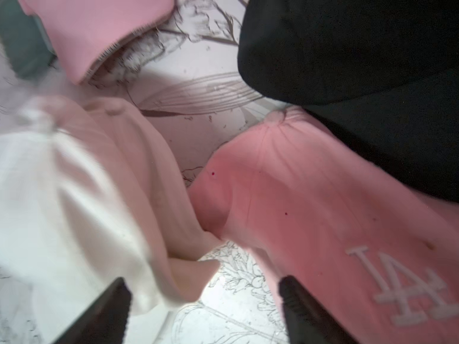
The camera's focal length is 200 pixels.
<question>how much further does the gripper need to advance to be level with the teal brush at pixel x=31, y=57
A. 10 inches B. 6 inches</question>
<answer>A.</answer>
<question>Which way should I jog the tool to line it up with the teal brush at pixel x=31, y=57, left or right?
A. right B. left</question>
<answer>B.</answer>
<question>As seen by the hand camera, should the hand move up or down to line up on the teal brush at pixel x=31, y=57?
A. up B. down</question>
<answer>A.</answer>
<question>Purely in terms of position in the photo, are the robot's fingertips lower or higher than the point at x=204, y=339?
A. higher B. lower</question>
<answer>A.</answer>
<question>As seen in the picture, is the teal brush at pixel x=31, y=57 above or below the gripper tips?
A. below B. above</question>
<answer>B.</answer>
